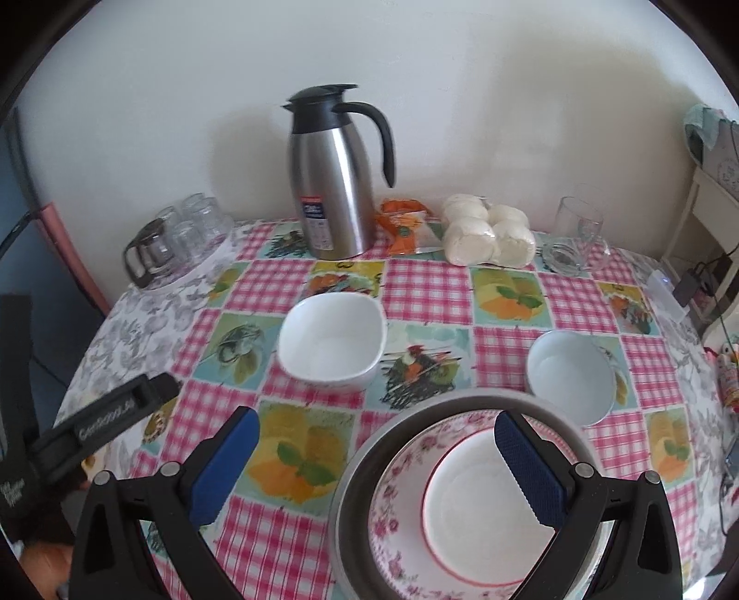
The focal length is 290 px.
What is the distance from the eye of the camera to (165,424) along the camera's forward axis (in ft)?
0.935

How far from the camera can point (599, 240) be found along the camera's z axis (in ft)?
1.050

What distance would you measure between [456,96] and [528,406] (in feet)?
1.576

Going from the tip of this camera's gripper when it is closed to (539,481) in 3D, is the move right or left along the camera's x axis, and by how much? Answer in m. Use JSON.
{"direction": "right", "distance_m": 0.051}

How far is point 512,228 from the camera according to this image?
1.198ft

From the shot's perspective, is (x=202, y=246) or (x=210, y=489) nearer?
(x=210, y=489)

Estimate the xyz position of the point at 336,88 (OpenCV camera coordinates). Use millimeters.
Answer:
(-50, -311, 273)

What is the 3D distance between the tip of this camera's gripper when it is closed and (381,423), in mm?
166

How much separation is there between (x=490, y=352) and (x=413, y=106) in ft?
1.384

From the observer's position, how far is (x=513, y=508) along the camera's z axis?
0.619 feet

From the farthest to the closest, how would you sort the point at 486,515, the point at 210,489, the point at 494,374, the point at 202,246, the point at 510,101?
1. the point at 202,246
2. the point at 510,101
3. the point at 494,374
4. the point at 486,515
5. the point at 210,489

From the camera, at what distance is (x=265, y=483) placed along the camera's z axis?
244 mm

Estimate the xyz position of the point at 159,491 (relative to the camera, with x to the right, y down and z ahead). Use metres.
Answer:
(-0.060, 0.047, 0.052)

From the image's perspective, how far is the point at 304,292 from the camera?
0.409m

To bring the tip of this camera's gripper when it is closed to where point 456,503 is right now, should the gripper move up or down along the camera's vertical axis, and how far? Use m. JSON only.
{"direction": "down", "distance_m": 0.115}

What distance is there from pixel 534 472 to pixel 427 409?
0.509 feet

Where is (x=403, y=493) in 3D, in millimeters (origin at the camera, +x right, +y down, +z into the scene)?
(24, 137, 203)

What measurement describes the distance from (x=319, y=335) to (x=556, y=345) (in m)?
0.281

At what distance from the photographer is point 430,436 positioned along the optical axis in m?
0.218

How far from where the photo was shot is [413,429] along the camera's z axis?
0.219 m

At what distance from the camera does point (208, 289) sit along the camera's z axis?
1.458 ft

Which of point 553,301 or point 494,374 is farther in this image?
point 553,301

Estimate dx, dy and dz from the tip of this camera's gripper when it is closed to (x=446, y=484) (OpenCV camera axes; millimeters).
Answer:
(58, 96, 75)

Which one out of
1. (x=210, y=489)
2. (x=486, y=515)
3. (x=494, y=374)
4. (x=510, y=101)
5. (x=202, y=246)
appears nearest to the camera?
(x=210, y=489)

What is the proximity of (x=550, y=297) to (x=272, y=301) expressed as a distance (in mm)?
416

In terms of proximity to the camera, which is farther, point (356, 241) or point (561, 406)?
point (356, 241)

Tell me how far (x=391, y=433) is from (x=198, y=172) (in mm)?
691
